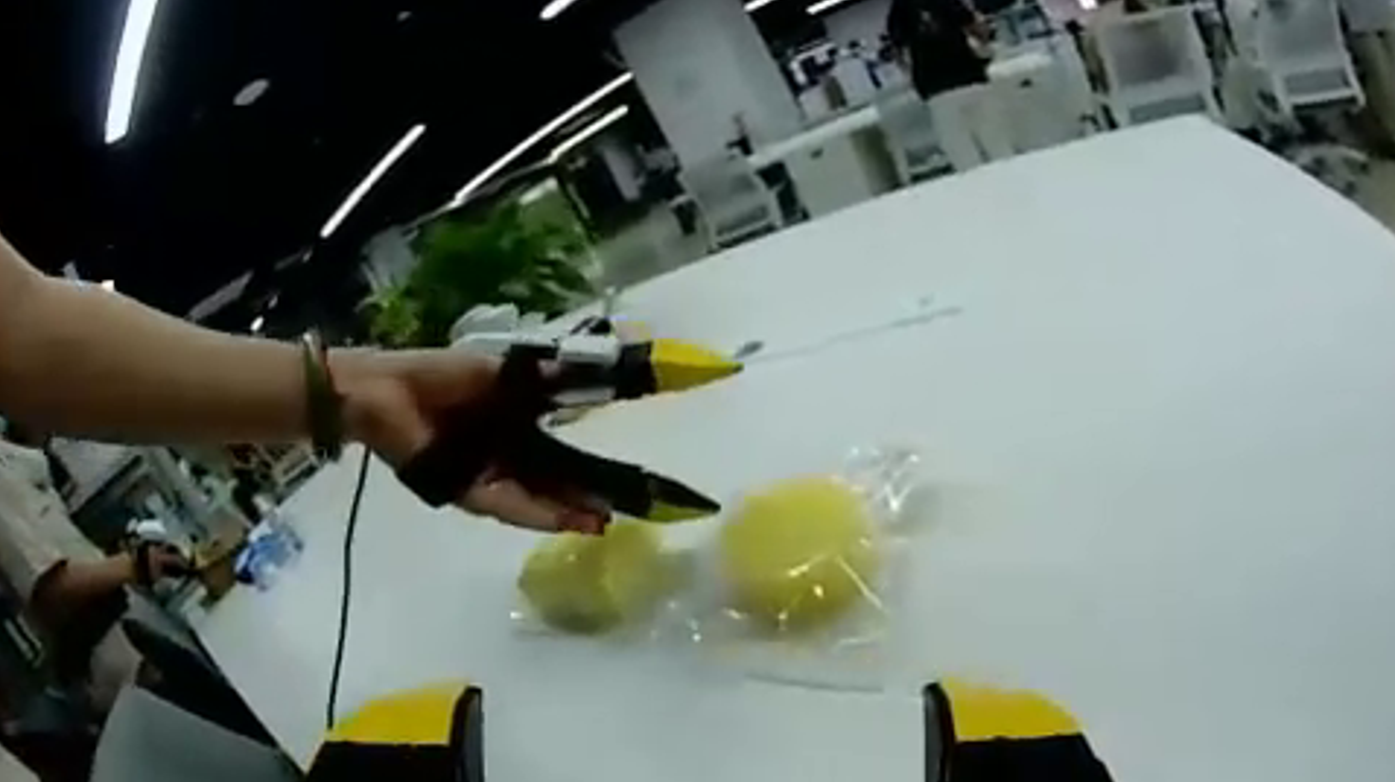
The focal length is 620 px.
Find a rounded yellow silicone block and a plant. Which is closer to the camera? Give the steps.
Rounded yellow silicone block: pixel (798, 541), depth ≈ 31.4 cm
Plant: pixel (518, 258), depth ≈ 91.4 cm
Depths: 31.4 < 91.4
Closer: rounded yellow silicone block
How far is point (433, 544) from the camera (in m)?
0.69
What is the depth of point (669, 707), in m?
0.30
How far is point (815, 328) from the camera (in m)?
0.68
